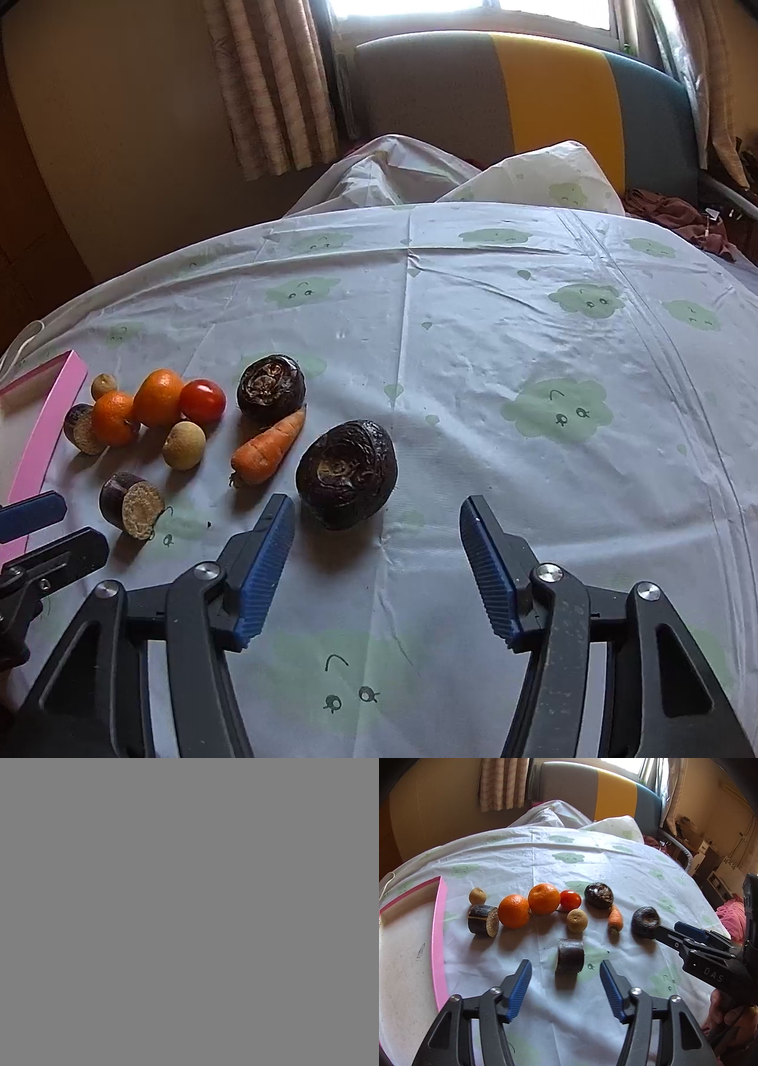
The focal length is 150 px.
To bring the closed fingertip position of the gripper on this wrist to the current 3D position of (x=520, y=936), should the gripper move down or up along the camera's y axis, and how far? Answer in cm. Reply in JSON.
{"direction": "up", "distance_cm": 1.9}

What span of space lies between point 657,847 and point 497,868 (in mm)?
1254

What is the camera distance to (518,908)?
0.483 ft

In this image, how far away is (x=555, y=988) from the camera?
0.437 feet

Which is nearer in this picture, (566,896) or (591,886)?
(566,896)

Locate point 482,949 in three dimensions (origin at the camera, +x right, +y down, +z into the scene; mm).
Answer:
(-93, 29, 143)

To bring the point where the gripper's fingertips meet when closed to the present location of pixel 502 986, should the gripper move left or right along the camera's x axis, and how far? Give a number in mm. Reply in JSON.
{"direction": "left", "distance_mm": 40}

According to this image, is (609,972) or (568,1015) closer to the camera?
(609,972)

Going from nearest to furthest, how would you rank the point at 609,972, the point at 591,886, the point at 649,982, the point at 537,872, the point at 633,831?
the point at 609,972 → the point at 649,982 → the point at 591,886 → the point at 537,872 → the point at 633,831

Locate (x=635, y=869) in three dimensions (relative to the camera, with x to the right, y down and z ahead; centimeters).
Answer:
(16.5, -12.7, 30.0)

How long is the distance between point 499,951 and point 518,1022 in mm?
78

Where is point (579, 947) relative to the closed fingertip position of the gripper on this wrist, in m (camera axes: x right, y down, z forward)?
(0.013, -0.012, 0.000)

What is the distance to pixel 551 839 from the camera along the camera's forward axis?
31.4 centimetres

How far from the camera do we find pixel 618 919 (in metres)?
0.176

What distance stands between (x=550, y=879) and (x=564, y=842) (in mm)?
152

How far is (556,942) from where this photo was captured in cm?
16.6

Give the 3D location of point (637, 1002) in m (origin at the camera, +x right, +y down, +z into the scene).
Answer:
(0.039, 0.043, 0.063)

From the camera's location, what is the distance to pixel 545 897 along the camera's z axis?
0.162m

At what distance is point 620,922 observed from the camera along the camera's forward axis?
174mm

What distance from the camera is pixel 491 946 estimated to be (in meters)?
0.148

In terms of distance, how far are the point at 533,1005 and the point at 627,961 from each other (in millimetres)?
118

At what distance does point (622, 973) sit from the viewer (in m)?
0.151

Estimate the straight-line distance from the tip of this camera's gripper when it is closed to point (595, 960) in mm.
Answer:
44

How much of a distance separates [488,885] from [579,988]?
0.645 feet

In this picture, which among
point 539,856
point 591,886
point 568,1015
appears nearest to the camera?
point 568,1015

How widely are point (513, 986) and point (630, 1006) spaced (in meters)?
0.070

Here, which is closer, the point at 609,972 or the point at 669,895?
the point at 609,972
